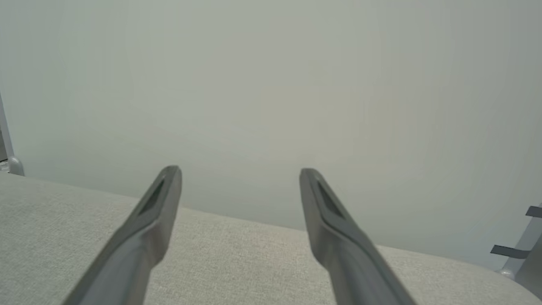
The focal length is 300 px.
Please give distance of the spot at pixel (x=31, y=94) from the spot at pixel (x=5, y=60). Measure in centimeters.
9.6 centimeters.
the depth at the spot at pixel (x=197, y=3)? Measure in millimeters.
508 millimeters.
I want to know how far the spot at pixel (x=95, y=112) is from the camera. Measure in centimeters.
62.1 centimeters.
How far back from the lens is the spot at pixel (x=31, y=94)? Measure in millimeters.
628 millimeters.
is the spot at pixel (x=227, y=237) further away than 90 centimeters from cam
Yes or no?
No.
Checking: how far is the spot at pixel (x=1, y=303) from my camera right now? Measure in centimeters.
23.6 centimeters.
